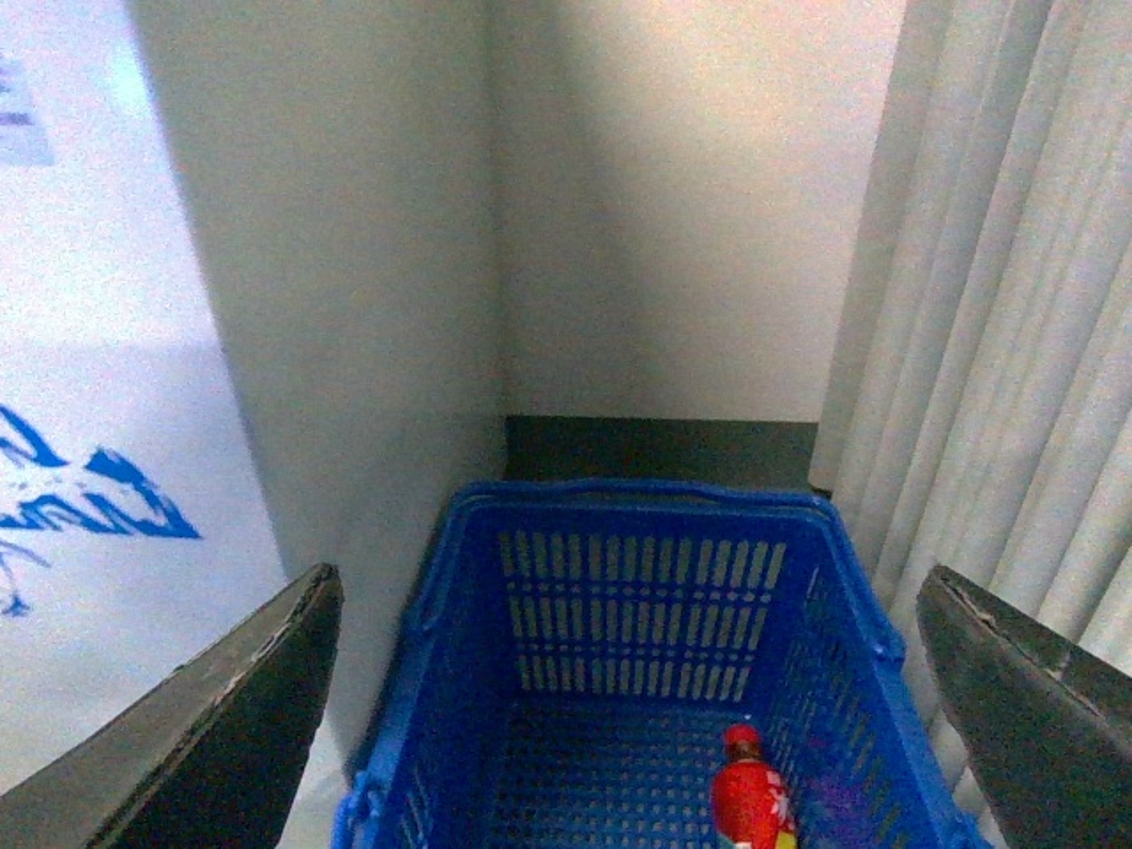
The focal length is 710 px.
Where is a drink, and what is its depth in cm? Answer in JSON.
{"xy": [752, 800], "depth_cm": 59.3}
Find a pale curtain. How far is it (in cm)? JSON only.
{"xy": [991, 301], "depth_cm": 51.8}
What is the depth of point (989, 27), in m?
0.475
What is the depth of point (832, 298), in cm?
74.5
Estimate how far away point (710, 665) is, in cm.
69.3
